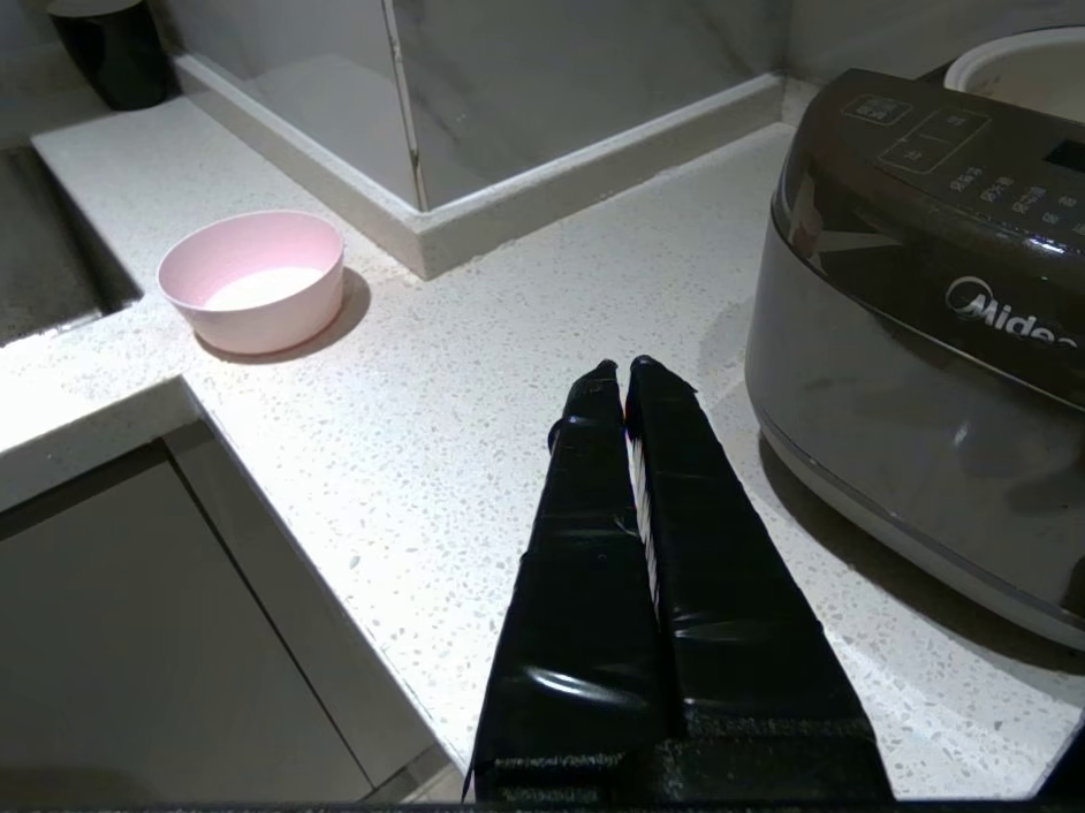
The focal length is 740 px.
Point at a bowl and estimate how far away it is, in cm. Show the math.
Pixel: (250, 278)
Edges: (159, 282), (342, 282)
Span in the image = 342 - 159 = 183 px
Actual span ≈ 12.1 cm
Depth = focal length × actual span / span in the image = 740 × 12.1 / 183 = 48.9 cm
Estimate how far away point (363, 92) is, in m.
0.509
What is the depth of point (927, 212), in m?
0.238
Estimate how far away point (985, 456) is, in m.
0.260
